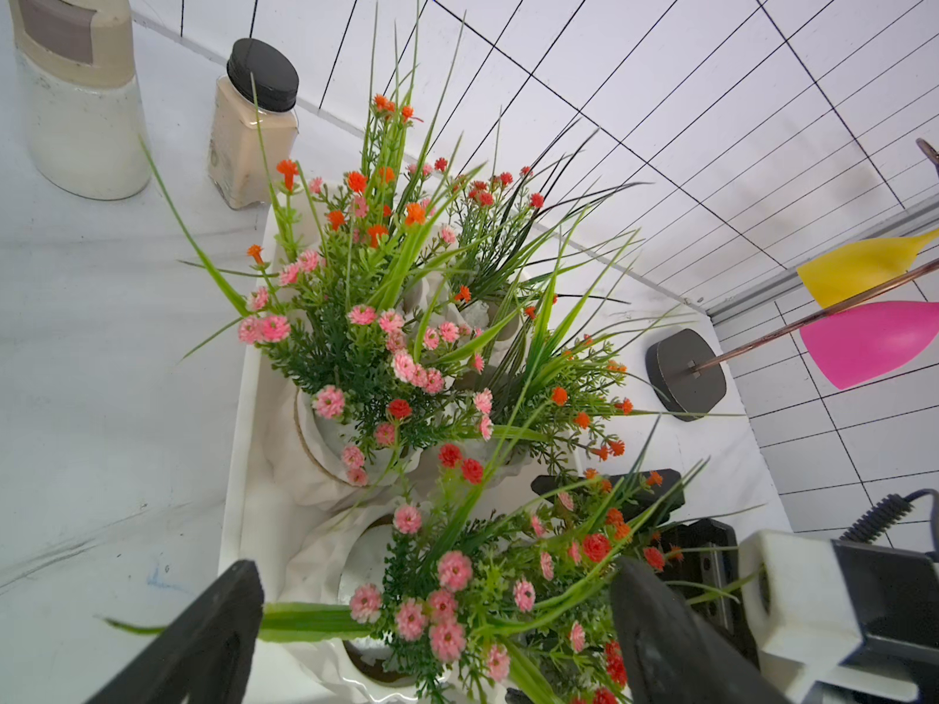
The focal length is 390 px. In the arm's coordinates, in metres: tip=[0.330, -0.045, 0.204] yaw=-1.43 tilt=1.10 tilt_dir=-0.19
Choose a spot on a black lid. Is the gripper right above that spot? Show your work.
Black lid: pixel (264, 75)
Going straight down, the gripper lands at: (255, 592)
Gap right in the picture ~ -0.074 m (measured parallel to the ground, though from here the point appears right of the landing spot)
Gap up in the picture ~ 0.258 m
Picture right, in the arm's axes = (cos(yaw), sin(yaw)) = (cos(-1.43), sin(-1.43)) = (0.140, -0.990)
Picture up, in the arm's axes = (-sin(yaw), cos(yaw)) = (0.990, 0.140)
Move = gap right * picture right + gap up * picture up = -0.074 * (0.140, -0.990) + 0.258 * (0.990, 0.140) = (0.245, 0.109) m
Target = tip + move = (0.330, -0.045) + (0.245, 0.109) = (0.575, 0.064) m
Length of the move = sqrt(0.245**2 + 0.109**2) = 0.268 m
Lined up (within 0.02 m)? 0.268 >= 0.02, so no
